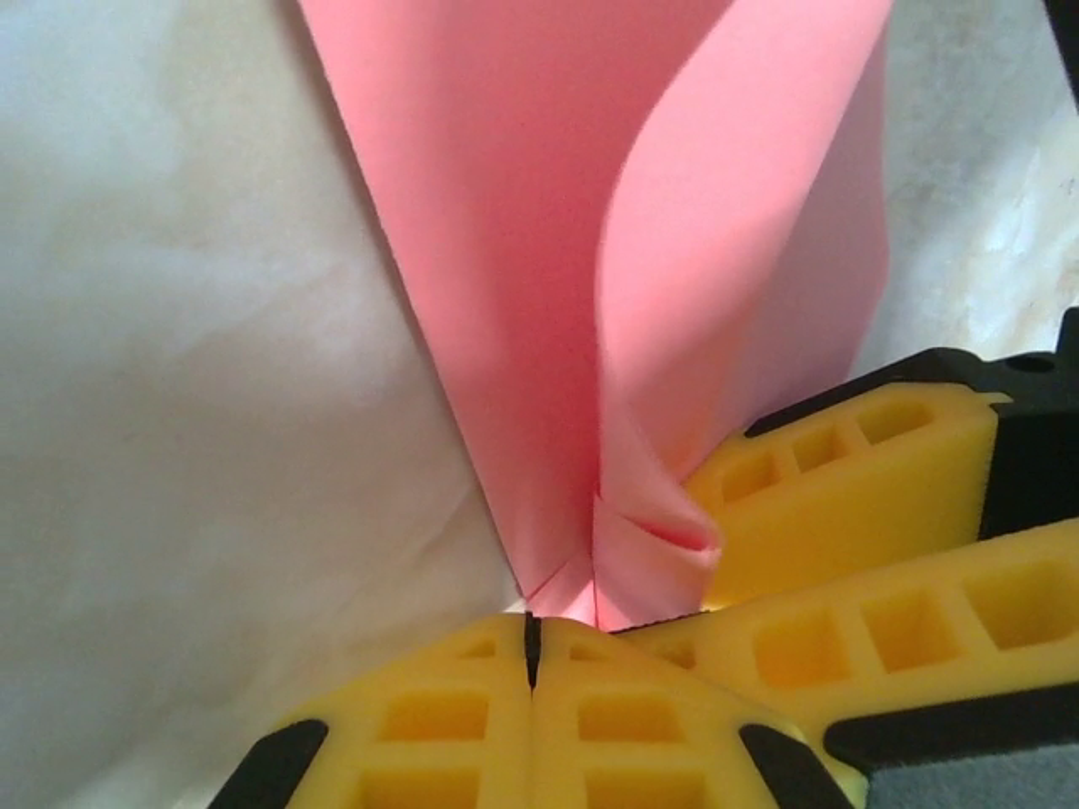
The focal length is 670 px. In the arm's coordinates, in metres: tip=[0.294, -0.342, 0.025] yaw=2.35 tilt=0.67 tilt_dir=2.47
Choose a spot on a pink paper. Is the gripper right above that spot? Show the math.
Pink paper: pixel (628, 189)
Going straight down, the gripper lands at: (495, 617)
Error right in the image: about 0.021 m
Error up in the image: about 0.061 m
Image right, in the arm's axes = (cos(yaw), sin(yaw)) = (cos(2.35), sin(2.35)) = (-0.703, 0.711)
Image up, in the arm's axes = (-sin(yaw), cos(yaw)) = (-0.711, -0.703)
Move = error right * image right + error up * image up = 0.021 * (-0.703, 0.711) + 0.061 * (-0.711, -0.703) = (-0.058, -0.028) m
Goal = tip + move = (0.294, -0.342) + (-0.058, -0.028) = (0.236, -0.370) m
Distance to move = sqrt((-0.058)^2 + (-0.028)^2) = 0.064 m
Lined up (within 0.02 m)? 0.064 >= 0.02, so no
